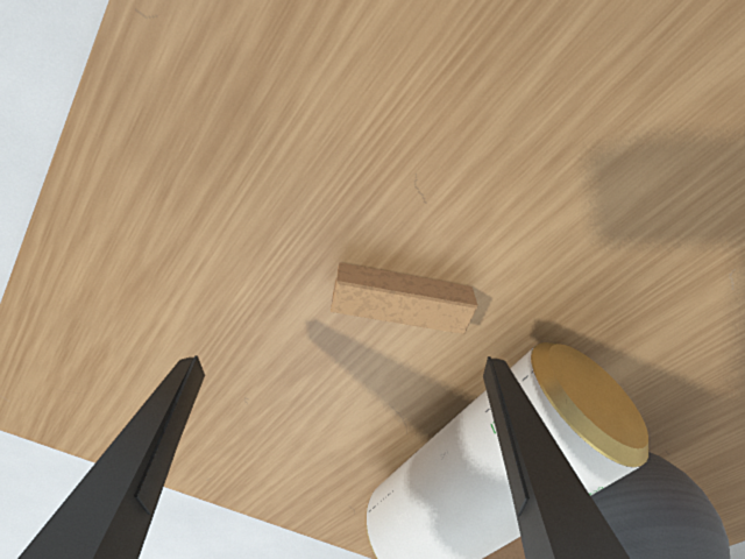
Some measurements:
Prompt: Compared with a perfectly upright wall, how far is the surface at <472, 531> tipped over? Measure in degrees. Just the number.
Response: 69

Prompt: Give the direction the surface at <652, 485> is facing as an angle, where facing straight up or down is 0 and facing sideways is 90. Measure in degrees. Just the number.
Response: 90

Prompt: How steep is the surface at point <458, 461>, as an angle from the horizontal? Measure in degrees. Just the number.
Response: 74

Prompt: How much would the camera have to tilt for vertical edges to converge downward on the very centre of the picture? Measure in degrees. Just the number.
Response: 36

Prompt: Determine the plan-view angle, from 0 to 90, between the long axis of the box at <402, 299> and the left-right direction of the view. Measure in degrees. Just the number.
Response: 12

